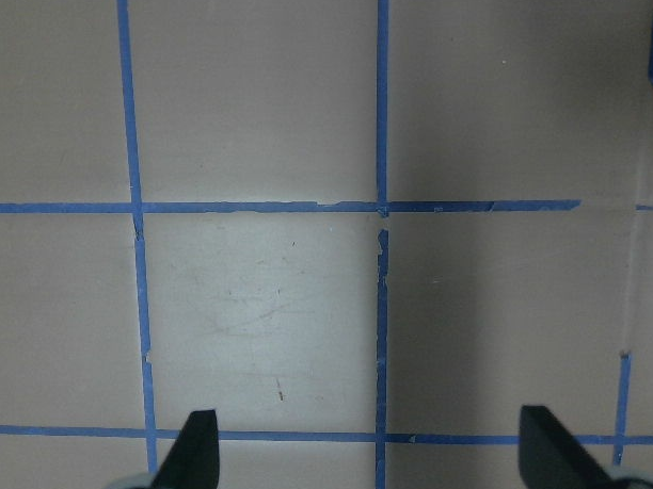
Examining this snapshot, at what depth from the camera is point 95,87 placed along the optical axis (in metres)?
0.464

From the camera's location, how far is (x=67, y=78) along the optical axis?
0.464 meters

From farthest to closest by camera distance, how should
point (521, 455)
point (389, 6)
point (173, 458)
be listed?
1. point (389, 6)
2. point (521, 455)
3. point (173, 458)

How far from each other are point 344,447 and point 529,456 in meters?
0.405

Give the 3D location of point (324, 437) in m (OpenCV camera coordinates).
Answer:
(-0.002, 0.199, 0.511)

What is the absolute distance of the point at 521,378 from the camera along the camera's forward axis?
0.493 m

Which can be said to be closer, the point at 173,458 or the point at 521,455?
the point at 173,458

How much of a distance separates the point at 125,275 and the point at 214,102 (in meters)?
0.192

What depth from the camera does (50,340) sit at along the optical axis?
50.6 cm

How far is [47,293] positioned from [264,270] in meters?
0.222

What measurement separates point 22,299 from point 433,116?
44.5 cm

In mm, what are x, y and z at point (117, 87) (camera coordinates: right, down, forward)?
(-196, -147, 463)

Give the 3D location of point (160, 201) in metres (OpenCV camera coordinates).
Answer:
(-0.161, -0.041, 0.479)

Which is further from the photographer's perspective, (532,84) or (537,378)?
(537,378)

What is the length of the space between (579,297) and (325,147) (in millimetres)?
284

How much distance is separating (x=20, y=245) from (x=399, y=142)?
15.20 inches

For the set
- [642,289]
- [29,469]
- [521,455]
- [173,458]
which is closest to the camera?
[173,458]

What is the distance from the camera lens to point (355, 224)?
1.558 feet

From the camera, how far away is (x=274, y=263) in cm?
48.4

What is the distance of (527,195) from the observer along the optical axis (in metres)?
0.464

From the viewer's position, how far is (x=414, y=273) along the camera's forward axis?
1.576ft

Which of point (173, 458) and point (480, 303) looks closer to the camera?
point (173, 458)

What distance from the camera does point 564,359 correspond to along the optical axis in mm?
488
